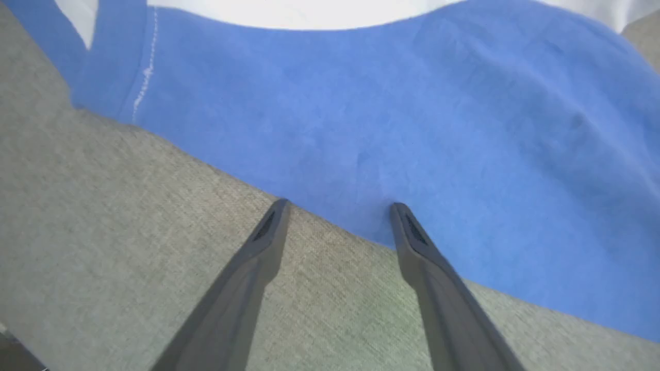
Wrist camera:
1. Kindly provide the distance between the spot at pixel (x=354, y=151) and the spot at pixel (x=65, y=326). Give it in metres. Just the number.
0.137
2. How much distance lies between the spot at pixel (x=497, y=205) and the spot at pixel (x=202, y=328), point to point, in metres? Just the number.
0.123
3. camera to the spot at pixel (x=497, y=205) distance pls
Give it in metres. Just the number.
0.114
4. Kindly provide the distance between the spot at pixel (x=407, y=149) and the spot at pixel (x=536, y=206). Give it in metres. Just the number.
0.065
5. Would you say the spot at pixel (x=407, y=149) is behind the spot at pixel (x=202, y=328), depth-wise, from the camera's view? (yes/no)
Yes.
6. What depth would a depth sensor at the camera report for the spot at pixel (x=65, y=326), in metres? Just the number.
0.094
